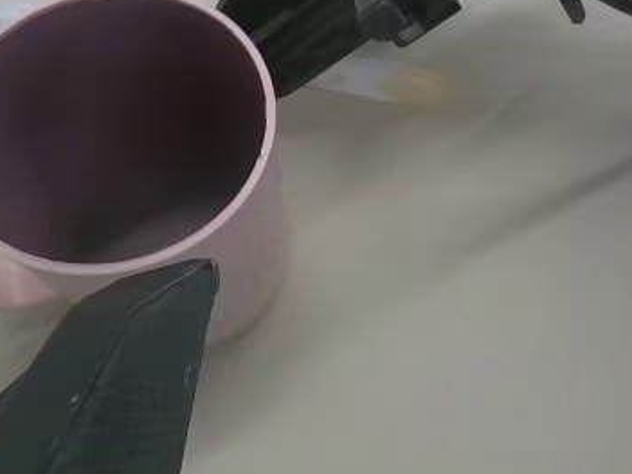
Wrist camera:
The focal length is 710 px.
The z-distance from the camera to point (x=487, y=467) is 24.0 centimeters.
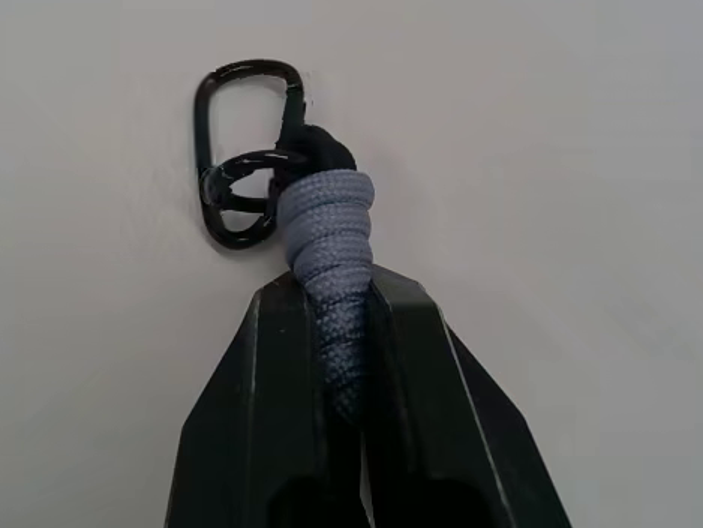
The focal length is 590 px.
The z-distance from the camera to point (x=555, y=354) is 10.6 centimeters.
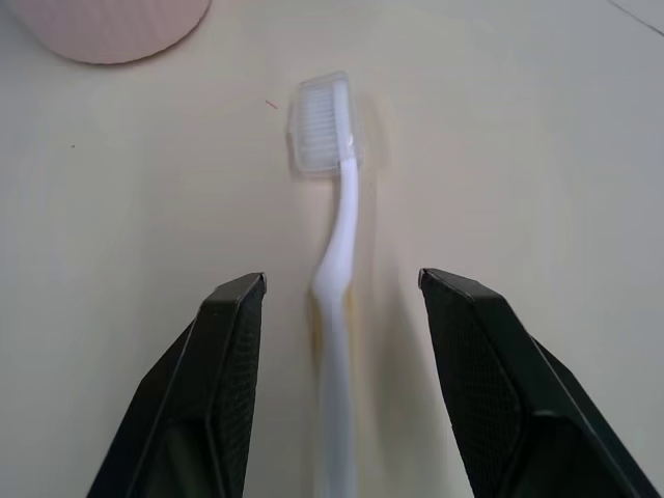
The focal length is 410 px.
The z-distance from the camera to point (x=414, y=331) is 12.0 centimeters.
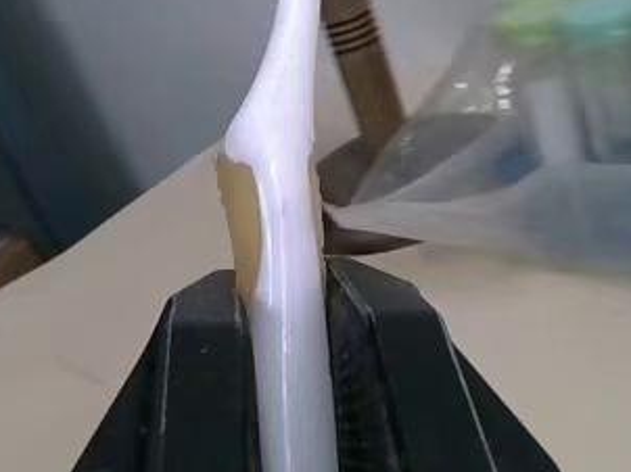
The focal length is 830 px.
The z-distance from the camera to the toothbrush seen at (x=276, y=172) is 8.8 centimeters.
